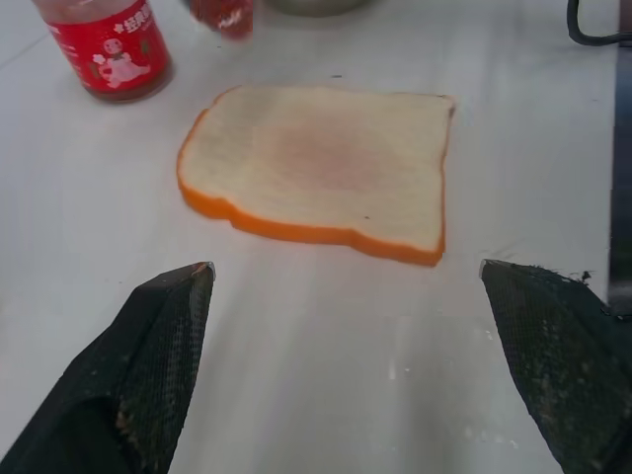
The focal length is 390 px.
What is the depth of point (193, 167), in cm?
19.8
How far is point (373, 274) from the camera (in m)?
0.174
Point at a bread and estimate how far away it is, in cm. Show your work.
Pixel: (321, 169)
Opposite edges: (177, 162), (444, 181)
Span in pixels = √((444 − 177)² + (181 − 162)²) = 268 px
Real span ≈ 13.5 cm
Depth = focal length × real span ÷ span in pixels = 390 × 13.5 ÷ 268 = 19.6 cm
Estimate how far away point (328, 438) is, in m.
0.139
